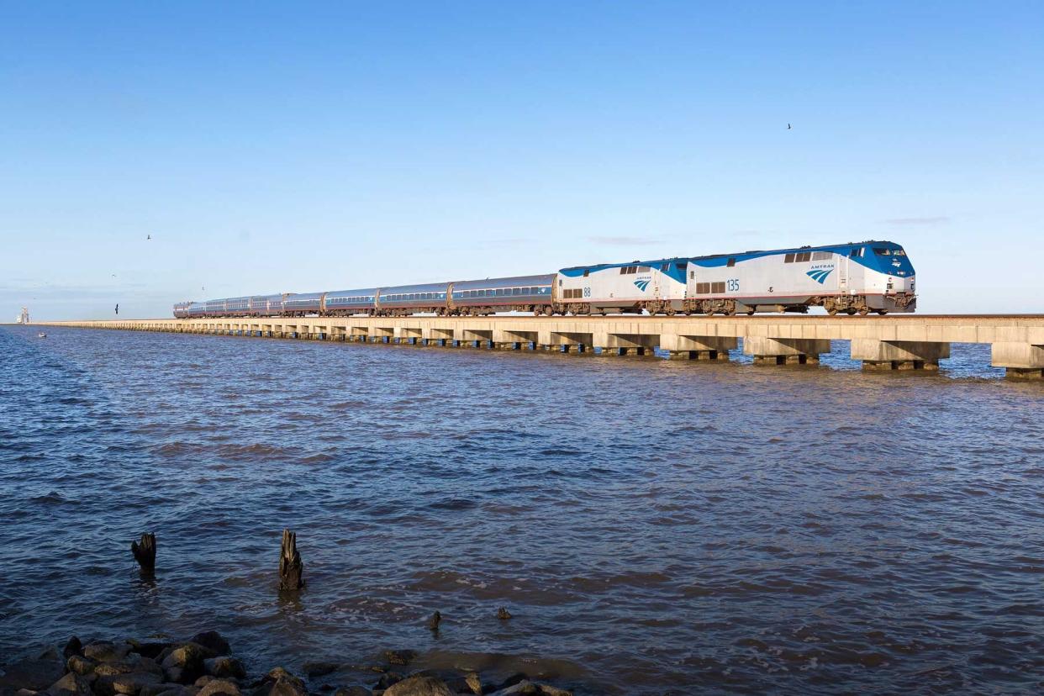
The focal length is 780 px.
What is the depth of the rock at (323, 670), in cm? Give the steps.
Opposite edges: (302, 672), (339, 665)
Actual size: about 37.8 cm
Size in the image = sqrt((339 - 302)^2 + (672 - 665)^2) = 38 px
Distance from the camera = focal length * actual size / size in the image = 780 * 37.8 / 38 = 775.9 cm
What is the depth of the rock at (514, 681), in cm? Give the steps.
Opposite edges: (502, 685), (526, 676)
Actual size: about 25.7 cm
Size in the image = sqrt((526 - 502)^2 + (685 - 676)^2) = 26 px
Distance from the camera = focal length * actual size / size in the image = 780 * 25.7 / 26 = 771.0 cm
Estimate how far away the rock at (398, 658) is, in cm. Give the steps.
Opposite edges: (384, 656), (415, 656)
Actual size: about 33.4 cm
Size in the image = 415 - 384 = 31 px
Distance from the camera = focal length * actual size / size in the image = 780 * 33.4 / 31 = 840.4 cm
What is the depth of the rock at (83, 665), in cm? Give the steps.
Opposite edges: (67, 661), (94, 669)
Actual size: about 27.4 cm
Size in the image = sqrt((94 - 67)^2 + (669 - 661)^2) = 28 px
Distance from the camera = focal length * actual size / size in the image = 780 * 27.4 / 28 = 763.3 cm
